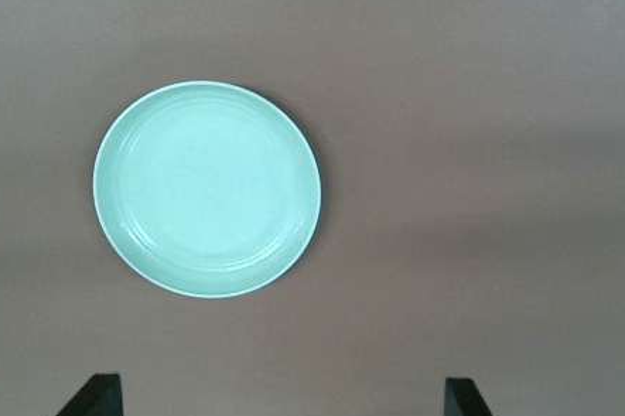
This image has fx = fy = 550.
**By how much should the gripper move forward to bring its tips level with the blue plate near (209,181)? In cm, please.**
34.2cm

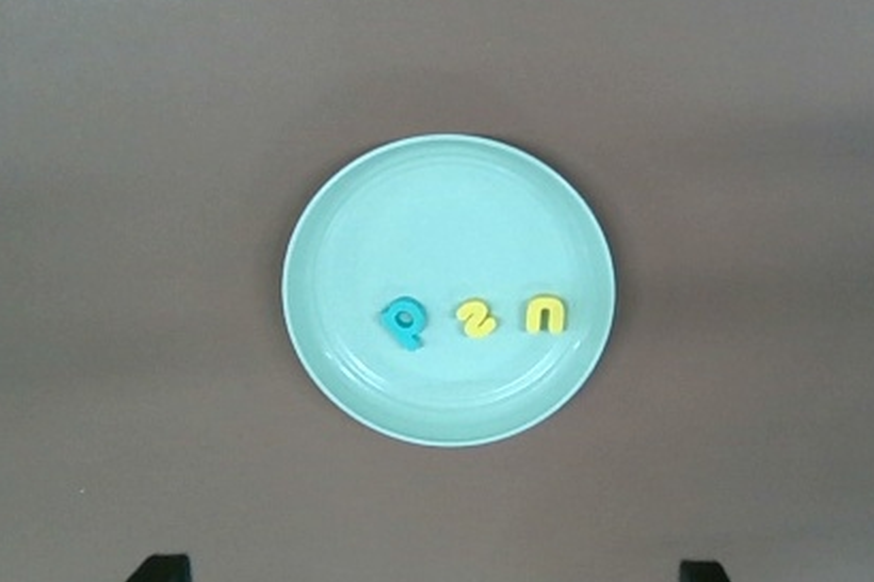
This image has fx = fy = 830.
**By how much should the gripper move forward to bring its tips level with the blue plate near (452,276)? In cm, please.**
35.3cm

